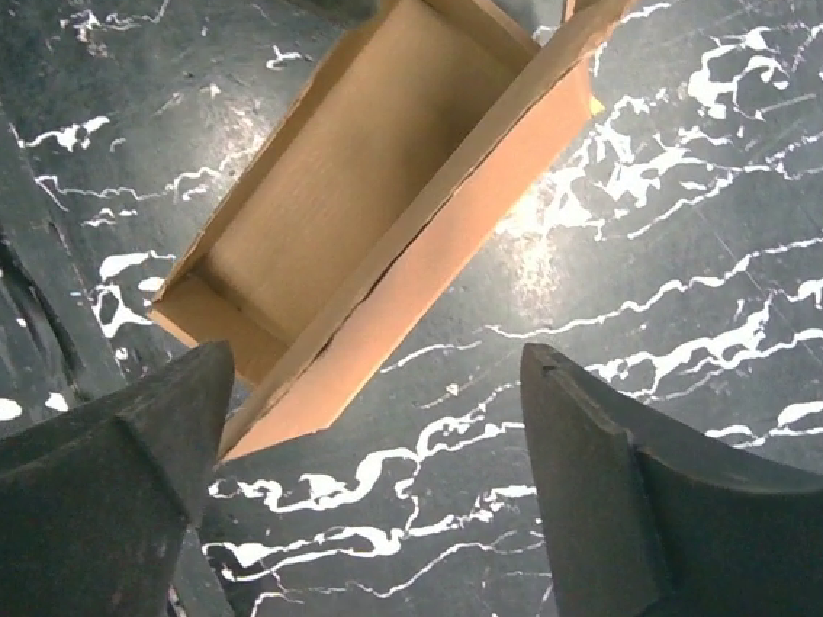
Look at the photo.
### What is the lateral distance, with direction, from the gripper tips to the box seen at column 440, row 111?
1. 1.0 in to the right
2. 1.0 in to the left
1. 1.0 in to the right

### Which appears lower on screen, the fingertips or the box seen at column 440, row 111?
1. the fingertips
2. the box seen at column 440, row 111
1. the fingertips

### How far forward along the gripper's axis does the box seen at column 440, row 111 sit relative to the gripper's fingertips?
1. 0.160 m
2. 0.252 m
1. 0.160 m

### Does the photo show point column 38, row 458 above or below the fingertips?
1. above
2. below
2. below

